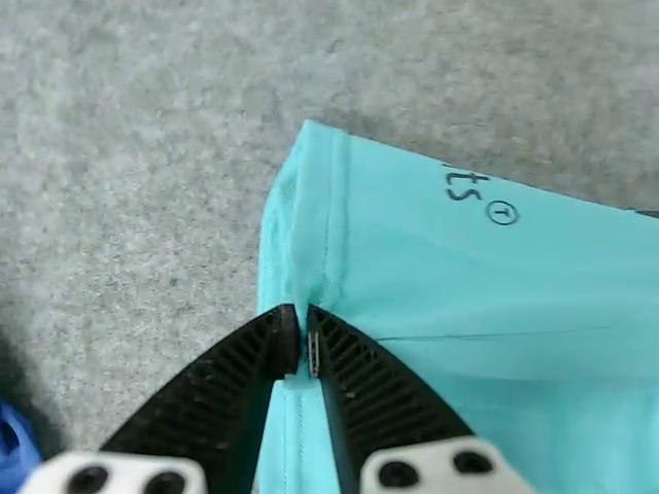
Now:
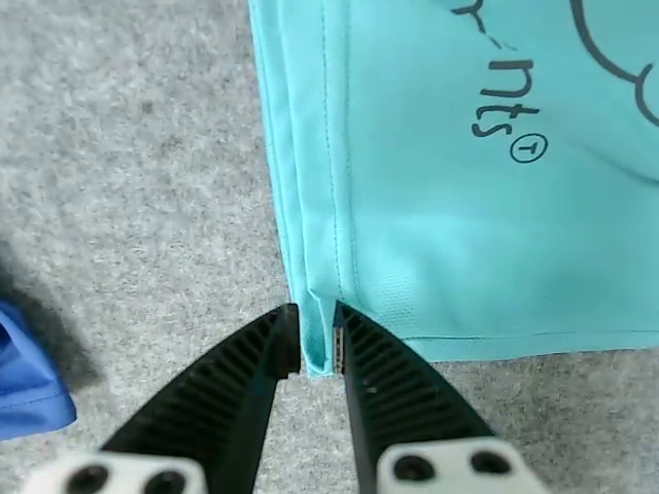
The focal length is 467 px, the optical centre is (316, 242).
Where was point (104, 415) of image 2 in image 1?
out of view
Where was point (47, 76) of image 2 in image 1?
[117, 254]
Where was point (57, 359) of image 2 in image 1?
hidden
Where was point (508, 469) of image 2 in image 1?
on the gripper
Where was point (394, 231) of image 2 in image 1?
hidden
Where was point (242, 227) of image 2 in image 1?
hidden
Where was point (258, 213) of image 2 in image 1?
hidden
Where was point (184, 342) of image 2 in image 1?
hidden
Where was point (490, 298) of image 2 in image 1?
hidden
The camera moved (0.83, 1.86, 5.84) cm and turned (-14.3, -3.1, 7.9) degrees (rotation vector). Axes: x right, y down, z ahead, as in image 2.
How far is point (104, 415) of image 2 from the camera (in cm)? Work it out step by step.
In image 1: out of view, so can't triangulate
Depth ≈ 20.3 cm
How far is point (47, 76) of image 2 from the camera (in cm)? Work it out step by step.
In image 1: (117, 254)
Lens distortion: small
Corrected for the turn = (117, 254) rotated by (14.3, 3.1, -7.9) degrees = (138, 163)
Disparity in x = 138 − 47 = 91 px
Pixels from centre = 138 − 316 = -178 px
Depth = (focal length × move right − pixels from centre × move ahead) / disparity = (467 × 0.83 − (-178) × 5.84) / 91 = (387.61 − (-1039.52)) / 91 = 1427.13 / 91 = 15.7 cm
